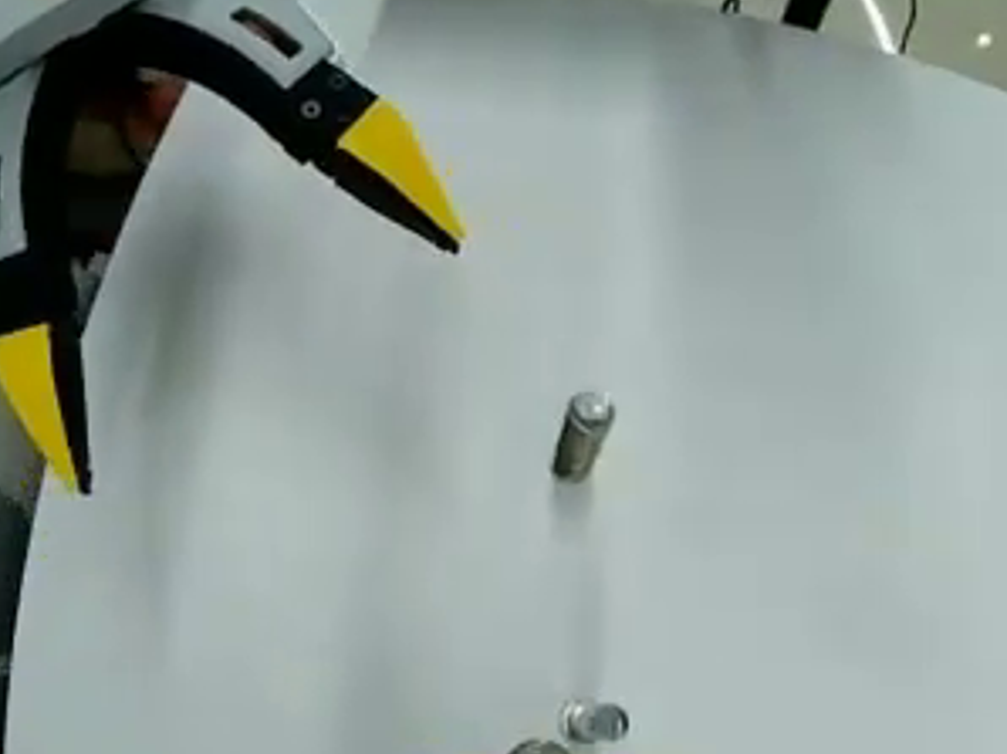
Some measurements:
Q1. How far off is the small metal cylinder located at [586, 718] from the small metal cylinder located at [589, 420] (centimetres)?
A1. 9.8 centimeters

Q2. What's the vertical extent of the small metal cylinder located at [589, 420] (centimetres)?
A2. 5.7 centimeters

